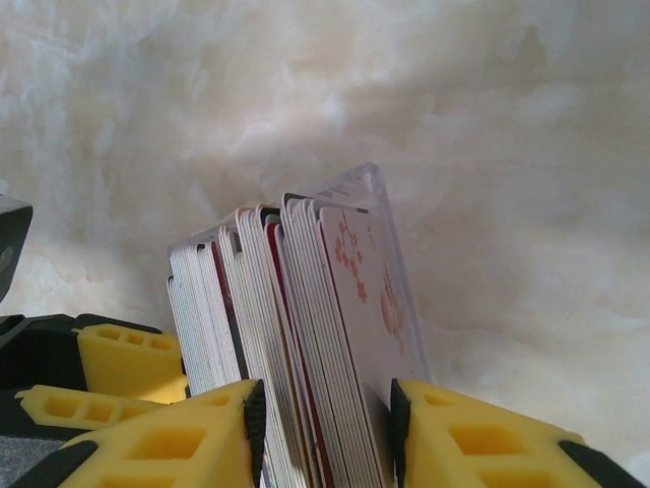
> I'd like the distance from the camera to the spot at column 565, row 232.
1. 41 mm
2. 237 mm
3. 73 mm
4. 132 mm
4
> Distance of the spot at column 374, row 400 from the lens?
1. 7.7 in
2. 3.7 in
2
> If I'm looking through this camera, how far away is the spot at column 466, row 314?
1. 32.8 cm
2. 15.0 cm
2
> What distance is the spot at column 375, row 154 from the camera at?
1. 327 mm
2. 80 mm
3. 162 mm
3
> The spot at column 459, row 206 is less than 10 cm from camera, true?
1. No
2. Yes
1
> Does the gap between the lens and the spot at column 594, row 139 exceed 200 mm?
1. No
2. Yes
1
